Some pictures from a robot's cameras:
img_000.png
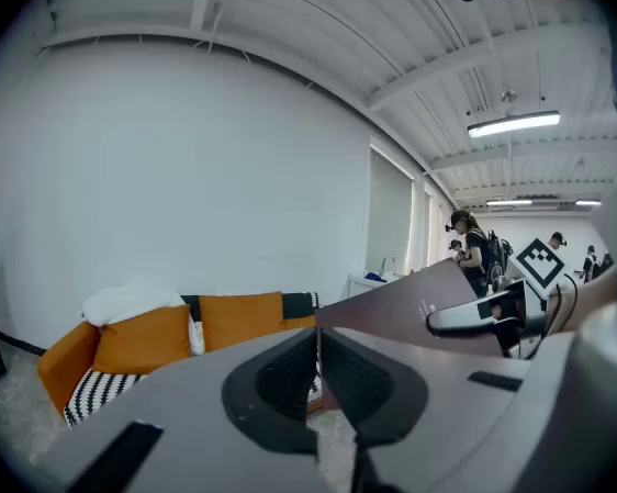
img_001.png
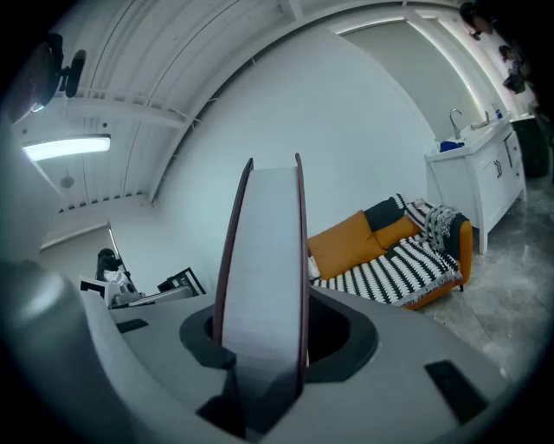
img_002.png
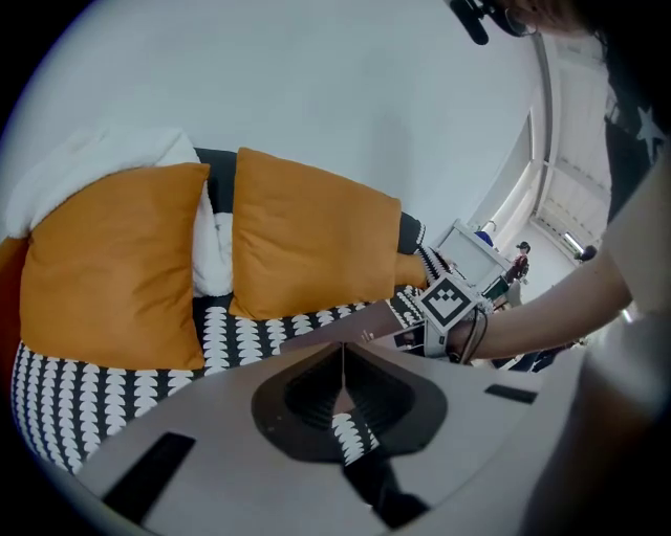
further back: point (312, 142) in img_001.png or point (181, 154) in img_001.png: point (181, 154) in img_001.png
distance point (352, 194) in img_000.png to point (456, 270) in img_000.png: 5.3 feet
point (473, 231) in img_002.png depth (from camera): 3.1 feet
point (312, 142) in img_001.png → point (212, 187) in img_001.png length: 4.2 feet
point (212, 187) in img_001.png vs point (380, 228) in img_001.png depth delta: 2.2 feet
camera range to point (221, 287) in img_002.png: 1.0 feet
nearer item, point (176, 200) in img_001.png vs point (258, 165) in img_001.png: point (258, 165) in img_001.png
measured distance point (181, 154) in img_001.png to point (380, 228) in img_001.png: 8.7 feet
